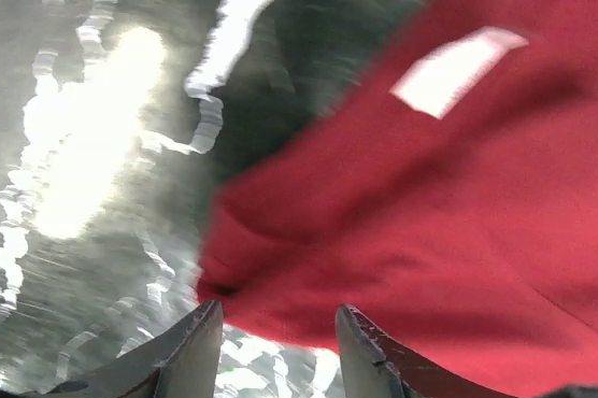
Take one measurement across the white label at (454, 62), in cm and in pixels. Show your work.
Actual size ~ 1.8 cm
Edges: (441, 46), (474, 84)
Size in the image = sqrt((474 - 441)**2 + (84 - 46)**2) = 50 px
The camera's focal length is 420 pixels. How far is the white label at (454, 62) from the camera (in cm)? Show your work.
Depth = focal length * actual size / size in the image = 420 * 1.8 / 50 = 15.1 cm
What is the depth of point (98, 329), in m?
0.181
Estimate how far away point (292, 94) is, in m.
0.143
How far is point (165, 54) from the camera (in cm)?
13.3
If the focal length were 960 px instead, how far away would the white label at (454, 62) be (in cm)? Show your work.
Depth = focal length * actual size / size in the image = 960 * 1.8 / 50 = 34.6 cm
